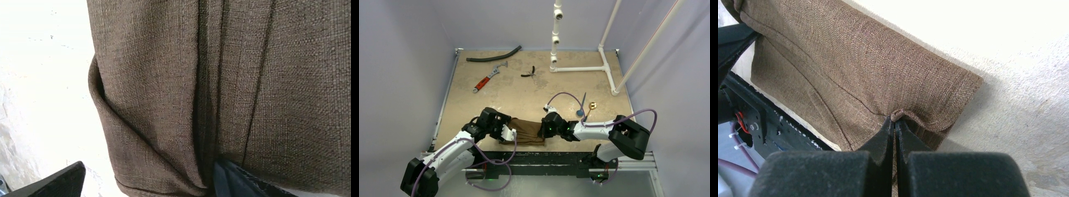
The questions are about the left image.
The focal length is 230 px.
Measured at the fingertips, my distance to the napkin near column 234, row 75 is 3 inches.
